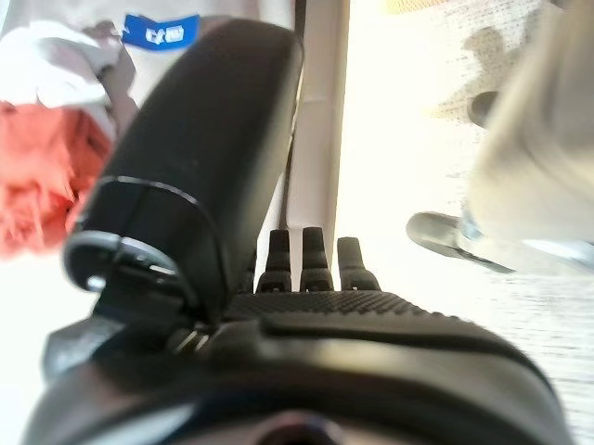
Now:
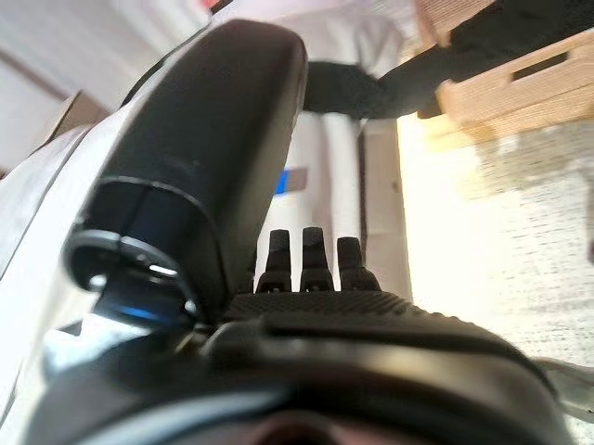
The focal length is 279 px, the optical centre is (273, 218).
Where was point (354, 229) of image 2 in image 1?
hidden
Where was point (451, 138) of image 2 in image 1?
out of view
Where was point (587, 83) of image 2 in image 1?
out of view
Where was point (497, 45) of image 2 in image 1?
out of view
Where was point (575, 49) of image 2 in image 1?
out of view
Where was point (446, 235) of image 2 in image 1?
[389, 109]
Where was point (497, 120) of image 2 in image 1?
out of view
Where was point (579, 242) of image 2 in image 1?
[506, 112]
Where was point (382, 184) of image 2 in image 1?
[321, 45]
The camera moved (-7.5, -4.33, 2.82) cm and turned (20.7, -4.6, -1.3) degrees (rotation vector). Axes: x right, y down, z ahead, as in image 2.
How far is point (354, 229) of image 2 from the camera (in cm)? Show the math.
Same point in image 1: hidden, so can't triangulate
Estimated depth ≈ 47.0 cm
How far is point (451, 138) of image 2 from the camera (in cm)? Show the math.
Same point in image 1: out of view, so can't triangulate
Estimated depth ≈ 69.5 cm
